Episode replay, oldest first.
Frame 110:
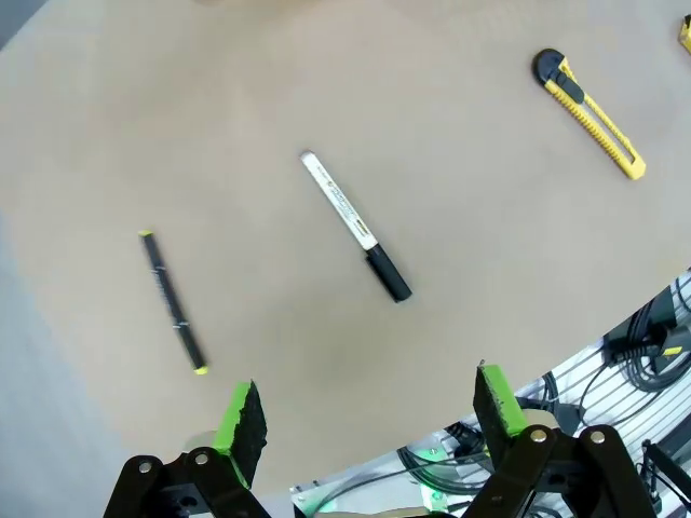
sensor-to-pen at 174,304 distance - 12.3 in
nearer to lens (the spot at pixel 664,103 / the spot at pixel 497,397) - the spot at pixel 497,397
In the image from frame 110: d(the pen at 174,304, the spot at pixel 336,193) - 6.5 in
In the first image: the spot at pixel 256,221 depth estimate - 12.0 in
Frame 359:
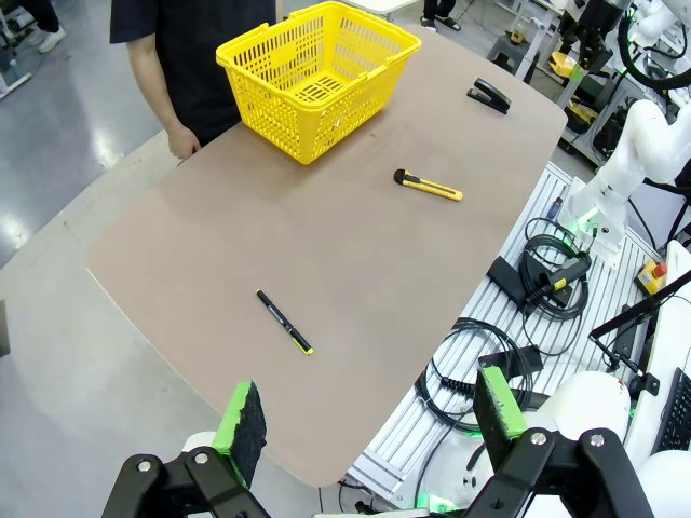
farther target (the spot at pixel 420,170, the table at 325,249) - the spot at pixel 420,170
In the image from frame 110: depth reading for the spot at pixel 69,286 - 12.7 in
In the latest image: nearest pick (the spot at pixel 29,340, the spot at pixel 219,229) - the spot at pixel 219,229
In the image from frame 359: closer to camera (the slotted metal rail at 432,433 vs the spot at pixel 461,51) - the slotted metal rail at 432,433
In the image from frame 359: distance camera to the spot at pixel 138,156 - 72.9 in
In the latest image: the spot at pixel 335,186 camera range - 29.3 in
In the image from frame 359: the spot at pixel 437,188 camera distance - 30.0 in
